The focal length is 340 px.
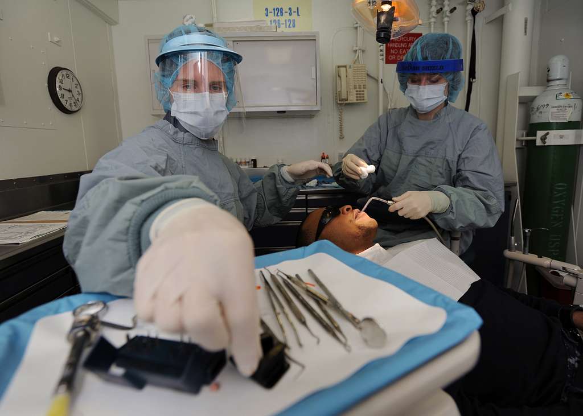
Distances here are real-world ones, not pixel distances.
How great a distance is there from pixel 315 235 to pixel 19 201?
172 cm

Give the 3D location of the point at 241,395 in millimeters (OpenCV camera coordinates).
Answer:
(-64, 240, 431)

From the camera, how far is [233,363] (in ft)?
1.57

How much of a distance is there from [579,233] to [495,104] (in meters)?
1.31

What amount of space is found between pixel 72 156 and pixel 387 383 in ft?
8.78

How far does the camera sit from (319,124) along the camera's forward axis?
3189 millimetres

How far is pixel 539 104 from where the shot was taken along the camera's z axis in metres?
2.39

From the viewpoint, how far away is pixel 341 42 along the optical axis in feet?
10.1

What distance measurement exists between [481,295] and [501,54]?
2605 millimetres

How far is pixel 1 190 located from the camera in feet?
5.84

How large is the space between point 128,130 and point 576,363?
3.45 meters

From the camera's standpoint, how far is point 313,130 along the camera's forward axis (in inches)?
126

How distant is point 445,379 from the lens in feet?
1.62

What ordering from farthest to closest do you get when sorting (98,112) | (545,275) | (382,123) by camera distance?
(98,112), (545,275), (382,123)

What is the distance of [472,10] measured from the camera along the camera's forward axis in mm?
2889

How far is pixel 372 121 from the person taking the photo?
126 inches

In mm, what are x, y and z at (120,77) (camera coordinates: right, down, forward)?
(-1560, -1193, 3092)

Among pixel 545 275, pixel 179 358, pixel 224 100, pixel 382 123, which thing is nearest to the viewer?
pixel 179 358

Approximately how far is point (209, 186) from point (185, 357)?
90 cm

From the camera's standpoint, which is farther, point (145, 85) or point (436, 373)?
point (145, 85)

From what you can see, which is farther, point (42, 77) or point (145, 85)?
point (145, 85)

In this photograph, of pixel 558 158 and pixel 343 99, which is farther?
pixel 343 99

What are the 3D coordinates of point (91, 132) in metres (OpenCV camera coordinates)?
(-1.58, -0.60, 2.67)
